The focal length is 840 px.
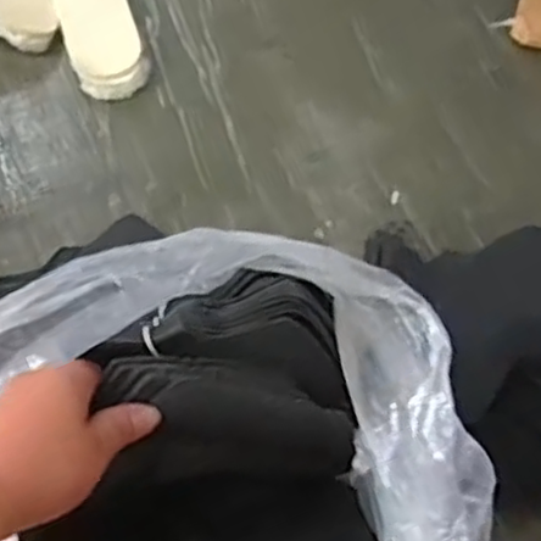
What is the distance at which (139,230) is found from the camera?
66.6cm

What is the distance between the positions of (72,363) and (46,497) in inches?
3.21

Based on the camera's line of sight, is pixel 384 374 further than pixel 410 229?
No

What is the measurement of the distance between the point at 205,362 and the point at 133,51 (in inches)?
16.18

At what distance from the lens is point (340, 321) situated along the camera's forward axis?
0.441 m

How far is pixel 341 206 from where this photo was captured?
27.91 inches

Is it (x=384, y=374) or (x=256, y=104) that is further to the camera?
(x=256, y=104)

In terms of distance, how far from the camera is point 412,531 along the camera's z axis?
398 millimetres

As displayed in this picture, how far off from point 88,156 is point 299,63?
21.2 centimetres

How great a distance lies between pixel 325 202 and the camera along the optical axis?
710mm

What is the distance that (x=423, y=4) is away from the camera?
834 mm

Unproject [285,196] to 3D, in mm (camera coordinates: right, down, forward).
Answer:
(11, -59, 712)

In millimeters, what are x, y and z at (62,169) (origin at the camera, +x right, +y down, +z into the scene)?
(-177, -86, 709)

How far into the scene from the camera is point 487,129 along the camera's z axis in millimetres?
758

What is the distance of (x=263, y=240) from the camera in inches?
14.97

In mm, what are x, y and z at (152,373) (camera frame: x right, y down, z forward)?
(-59, 52, 417)

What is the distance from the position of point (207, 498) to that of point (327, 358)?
4.47 inches

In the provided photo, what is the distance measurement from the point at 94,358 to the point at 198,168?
32.2 cm

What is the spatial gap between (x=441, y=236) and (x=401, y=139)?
9.8 cm

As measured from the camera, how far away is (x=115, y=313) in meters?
0.433
